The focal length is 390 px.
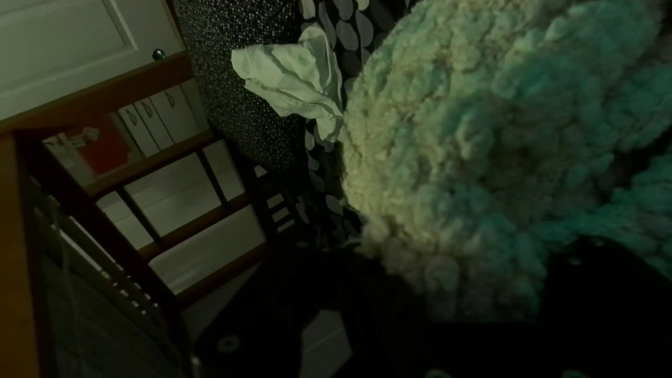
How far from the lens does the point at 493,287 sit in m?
0.10

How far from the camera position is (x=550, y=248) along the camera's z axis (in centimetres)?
11.4

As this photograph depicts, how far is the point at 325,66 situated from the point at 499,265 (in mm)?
672

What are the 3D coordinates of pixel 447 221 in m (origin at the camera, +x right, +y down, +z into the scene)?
(0.030, 0.009, 0.106)

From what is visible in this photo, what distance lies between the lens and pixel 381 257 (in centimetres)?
11.8

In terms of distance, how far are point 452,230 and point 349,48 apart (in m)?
0.60

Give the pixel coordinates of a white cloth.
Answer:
(294, 79)

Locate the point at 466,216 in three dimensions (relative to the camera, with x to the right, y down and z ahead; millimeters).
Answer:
(36, 7, 106)

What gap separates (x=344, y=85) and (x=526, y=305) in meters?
0.67

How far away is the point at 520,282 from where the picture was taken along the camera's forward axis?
10.0 centimetres

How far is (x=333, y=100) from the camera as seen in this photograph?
75.5 cm

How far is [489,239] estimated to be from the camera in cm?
10.3

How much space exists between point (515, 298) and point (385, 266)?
0.04 meters

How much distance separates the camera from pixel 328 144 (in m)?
0.97

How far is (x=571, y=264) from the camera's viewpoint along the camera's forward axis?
4.24 inches
